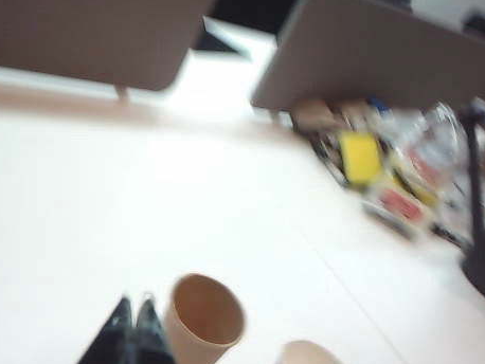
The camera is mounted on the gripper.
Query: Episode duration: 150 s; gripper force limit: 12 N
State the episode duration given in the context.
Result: The episode duration is 150 s.
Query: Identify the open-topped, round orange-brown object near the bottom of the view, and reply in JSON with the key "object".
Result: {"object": "cup"}
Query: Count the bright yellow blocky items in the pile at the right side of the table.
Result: One yellow item
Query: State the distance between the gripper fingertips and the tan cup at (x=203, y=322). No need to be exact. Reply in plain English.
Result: The straight-line distance between the gripper tips and the tan cup at (x=203, y=322) is 39 centimetres.
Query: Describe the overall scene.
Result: A white tabletop fills most of the view, with a brown cup and another tan rounded object near the dark gripper at the bottom. A cluttered pile of packages and other items sits at the right, and grey panels stand along the far edge of the table.
